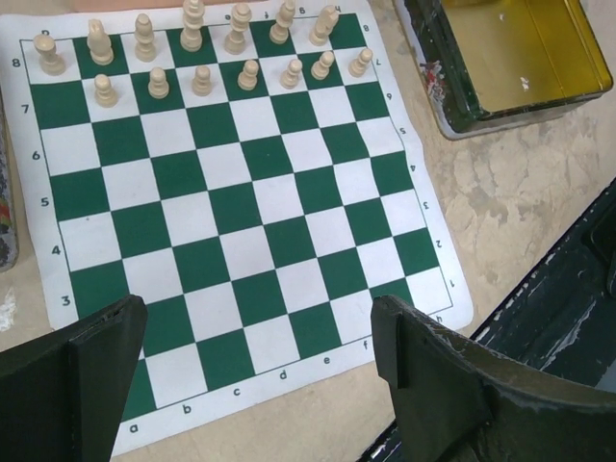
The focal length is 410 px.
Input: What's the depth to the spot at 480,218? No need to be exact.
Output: 0.40 m.
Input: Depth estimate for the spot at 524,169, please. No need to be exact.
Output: 0.43 m.
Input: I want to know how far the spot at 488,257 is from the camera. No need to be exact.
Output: 0.40 m.
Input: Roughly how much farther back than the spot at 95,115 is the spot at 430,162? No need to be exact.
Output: 0.09 m.
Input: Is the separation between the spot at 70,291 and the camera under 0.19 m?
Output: Nope.
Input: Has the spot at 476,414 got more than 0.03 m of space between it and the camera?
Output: Yep.
